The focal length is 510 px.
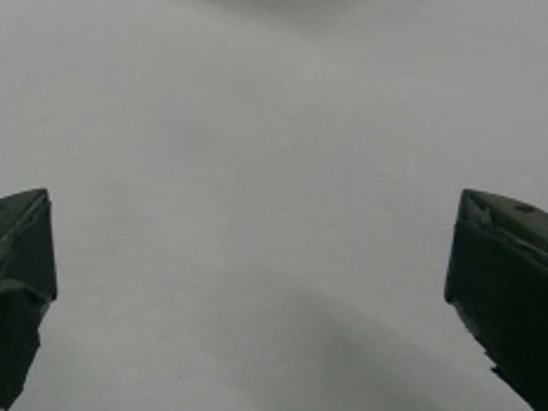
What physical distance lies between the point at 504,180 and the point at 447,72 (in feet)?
0.14

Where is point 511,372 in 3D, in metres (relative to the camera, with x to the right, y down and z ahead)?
(0.037, 0.027, 0.088)

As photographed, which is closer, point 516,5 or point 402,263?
point 402,263

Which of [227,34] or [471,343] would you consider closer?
[471,343]

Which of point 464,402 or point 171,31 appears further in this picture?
point 171,31

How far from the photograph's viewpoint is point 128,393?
0.13 meters

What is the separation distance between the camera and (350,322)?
0.14m

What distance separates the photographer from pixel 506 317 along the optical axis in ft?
0.29

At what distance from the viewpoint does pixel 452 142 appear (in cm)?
16.6

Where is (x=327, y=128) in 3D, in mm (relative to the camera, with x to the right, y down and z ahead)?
(16, -25, 167)

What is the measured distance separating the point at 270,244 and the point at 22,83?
0.11 m

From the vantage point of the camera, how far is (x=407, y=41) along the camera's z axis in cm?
18.7

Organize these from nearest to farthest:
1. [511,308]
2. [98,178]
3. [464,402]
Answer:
[511,308] < [464,402] < [98,178]

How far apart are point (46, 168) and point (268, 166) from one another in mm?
71

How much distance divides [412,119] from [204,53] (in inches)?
2.95

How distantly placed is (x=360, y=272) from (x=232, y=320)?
0.121ft

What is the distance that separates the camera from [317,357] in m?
0.13

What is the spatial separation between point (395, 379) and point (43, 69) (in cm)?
15.4

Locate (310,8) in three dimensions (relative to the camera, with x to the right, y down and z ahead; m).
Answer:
(0.013, -0.074, 0.196)

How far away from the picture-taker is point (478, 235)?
9.3 cm

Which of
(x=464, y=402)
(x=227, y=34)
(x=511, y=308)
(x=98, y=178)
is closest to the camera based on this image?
(x=511, y=308)

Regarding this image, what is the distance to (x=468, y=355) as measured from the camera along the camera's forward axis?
0.14 meters

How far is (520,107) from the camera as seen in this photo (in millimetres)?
174
